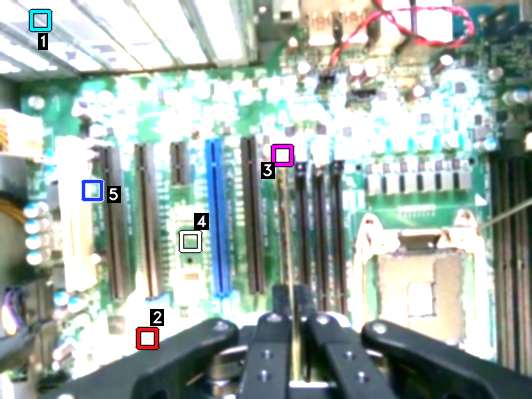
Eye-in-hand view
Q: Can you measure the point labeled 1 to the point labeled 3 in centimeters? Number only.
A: 12.2
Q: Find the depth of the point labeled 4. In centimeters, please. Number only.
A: 19.7
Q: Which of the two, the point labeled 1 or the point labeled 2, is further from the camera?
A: point labeled 2
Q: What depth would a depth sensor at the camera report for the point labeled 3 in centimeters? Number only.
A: 17.6
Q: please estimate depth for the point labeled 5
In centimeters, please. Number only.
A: 19.6
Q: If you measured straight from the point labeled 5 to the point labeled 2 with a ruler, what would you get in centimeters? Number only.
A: 9.6
